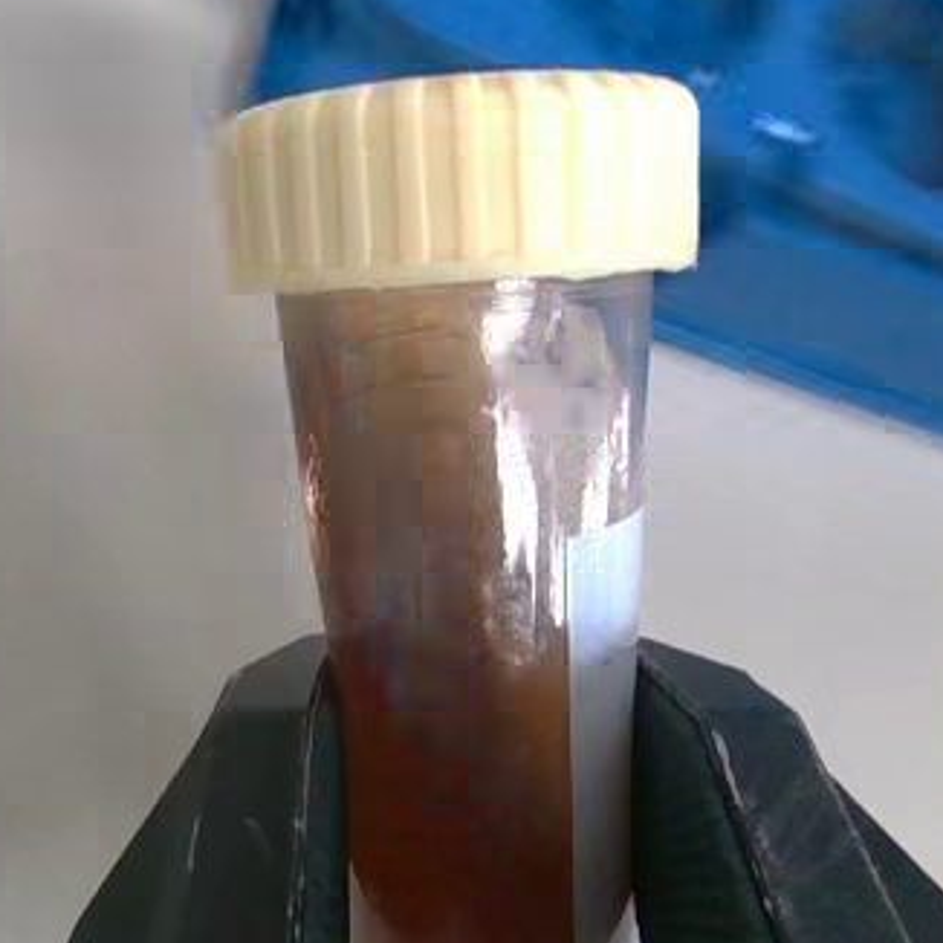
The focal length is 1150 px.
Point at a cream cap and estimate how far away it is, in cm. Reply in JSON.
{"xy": [487, 175], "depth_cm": 7.1}
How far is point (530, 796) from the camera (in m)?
0.083
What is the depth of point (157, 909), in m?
0.065
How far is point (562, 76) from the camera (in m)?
0.072
